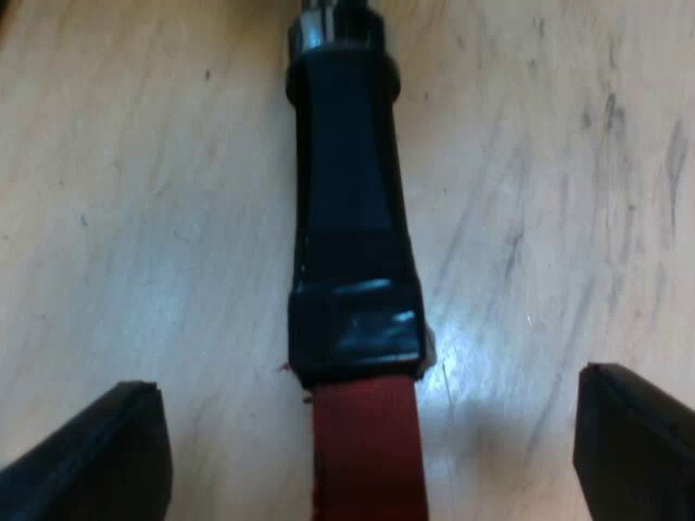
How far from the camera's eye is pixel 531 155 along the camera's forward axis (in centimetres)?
21.2

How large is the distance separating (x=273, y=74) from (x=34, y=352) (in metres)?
0.116

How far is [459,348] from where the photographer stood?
7.81 inches

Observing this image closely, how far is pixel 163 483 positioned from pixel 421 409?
9.4cm

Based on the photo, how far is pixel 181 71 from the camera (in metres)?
0.222

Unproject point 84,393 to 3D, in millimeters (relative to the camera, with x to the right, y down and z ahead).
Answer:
(-81, 35, 198)

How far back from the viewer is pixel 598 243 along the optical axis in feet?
0.672

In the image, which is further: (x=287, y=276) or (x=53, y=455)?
(x=287, y=276)

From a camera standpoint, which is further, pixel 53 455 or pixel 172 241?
pixel 172 241

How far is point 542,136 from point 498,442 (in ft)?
0.321

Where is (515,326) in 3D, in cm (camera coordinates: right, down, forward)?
(4.8, 1.5, 19.9)

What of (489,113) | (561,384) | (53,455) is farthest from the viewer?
(489,113)

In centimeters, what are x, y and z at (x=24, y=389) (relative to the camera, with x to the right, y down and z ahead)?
(-9.9, 3.4, 19.9)

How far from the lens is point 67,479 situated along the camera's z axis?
8.4 centimetres

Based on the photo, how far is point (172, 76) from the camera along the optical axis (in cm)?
22.2

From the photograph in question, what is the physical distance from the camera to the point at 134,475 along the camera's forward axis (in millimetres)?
104

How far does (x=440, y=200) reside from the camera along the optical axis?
209mm

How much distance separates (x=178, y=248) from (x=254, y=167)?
0.035 metres

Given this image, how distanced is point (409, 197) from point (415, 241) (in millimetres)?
15

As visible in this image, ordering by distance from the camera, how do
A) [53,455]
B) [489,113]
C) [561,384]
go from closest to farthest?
[53,455]
[561,384]
[489,113]

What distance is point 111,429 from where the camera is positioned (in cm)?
9.6

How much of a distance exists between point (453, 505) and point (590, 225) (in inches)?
3.72

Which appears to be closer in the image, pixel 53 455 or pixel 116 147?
pixel 53 455
